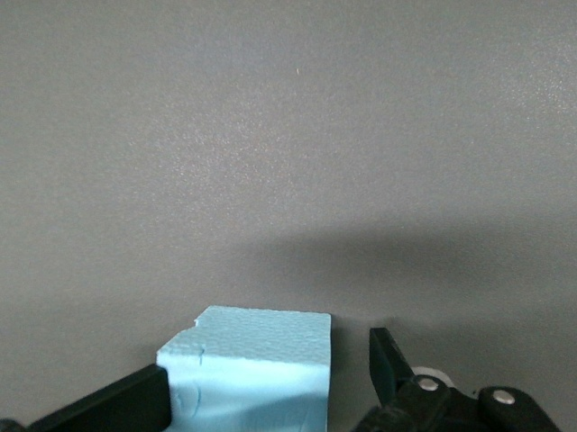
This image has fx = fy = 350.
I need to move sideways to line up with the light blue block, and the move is 0.4 centimetres left.
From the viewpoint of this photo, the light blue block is 11.8 centimetres away.
